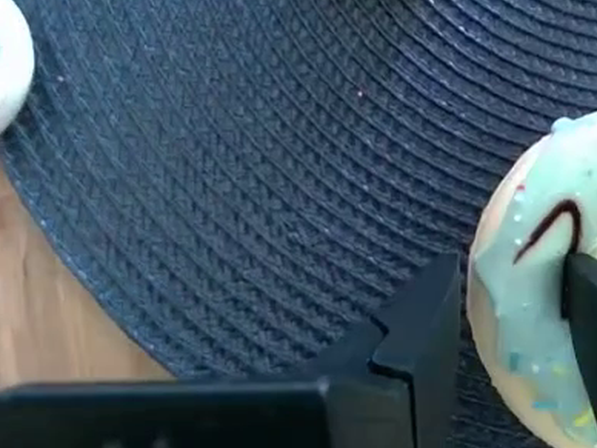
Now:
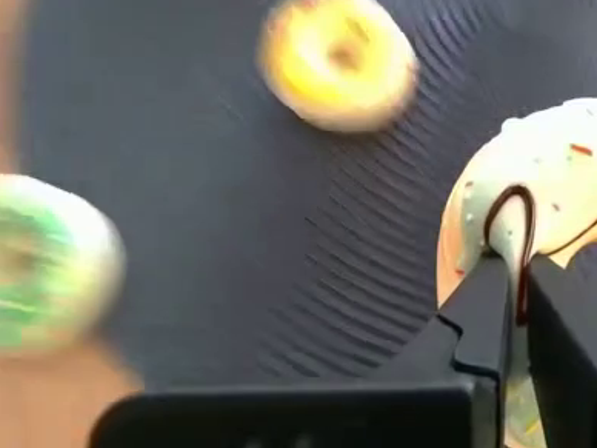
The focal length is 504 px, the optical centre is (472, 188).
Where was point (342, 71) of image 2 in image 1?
out of view
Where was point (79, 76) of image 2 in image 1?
out of view
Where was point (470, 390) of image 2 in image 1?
on the gripper
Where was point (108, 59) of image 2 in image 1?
out of view
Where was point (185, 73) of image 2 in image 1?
out of view
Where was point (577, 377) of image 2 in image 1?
on the gripper
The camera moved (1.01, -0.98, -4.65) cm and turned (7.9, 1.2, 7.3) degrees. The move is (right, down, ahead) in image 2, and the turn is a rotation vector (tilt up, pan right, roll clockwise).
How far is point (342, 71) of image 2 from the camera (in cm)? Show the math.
Match in image 1: out of view, so can't triangulate
Depth by eye ≈ 17.5 cm
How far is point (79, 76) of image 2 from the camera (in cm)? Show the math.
Match in image 1: out of view, so can't triangulate
Depth by eye ≈ 18.6 cm
